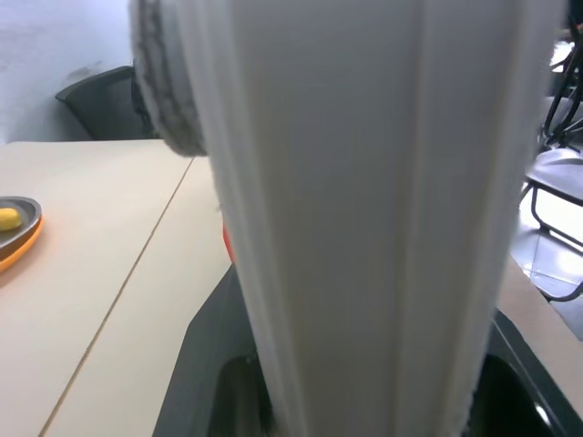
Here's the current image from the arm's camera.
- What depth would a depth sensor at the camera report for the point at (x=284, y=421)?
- 63 millimetres
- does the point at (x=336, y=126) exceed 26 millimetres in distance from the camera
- yes
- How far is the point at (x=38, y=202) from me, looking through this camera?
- 477 millimetres
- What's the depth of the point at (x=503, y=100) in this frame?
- 51 millimetres
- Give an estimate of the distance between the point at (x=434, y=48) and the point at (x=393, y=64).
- 6 millimetres
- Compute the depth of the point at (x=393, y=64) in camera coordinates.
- 49 millimetres
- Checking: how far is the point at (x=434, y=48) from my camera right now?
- 49 millimetres
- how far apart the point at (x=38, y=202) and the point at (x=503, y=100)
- 565 millimetres
